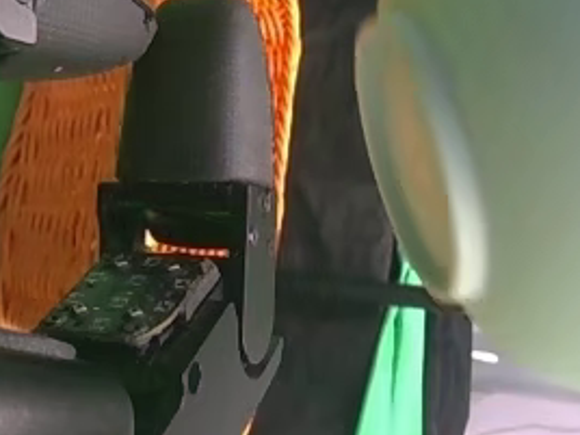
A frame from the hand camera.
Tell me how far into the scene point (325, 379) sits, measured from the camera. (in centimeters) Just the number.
91.3

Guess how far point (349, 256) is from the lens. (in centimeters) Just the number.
95.3

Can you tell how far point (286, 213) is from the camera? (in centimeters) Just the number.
98.1

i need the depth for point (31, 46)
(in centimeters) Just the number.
10.0

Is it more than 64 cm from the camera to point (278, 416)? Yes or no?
Yes

